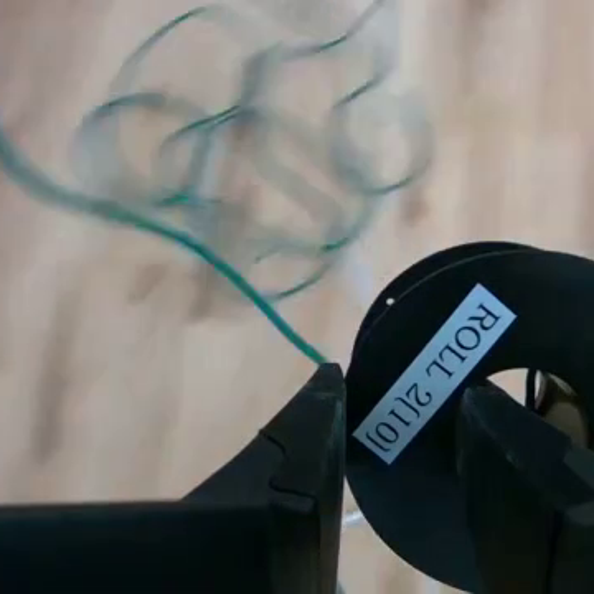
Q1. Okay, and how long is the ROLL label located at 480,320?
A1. 38 millimeters

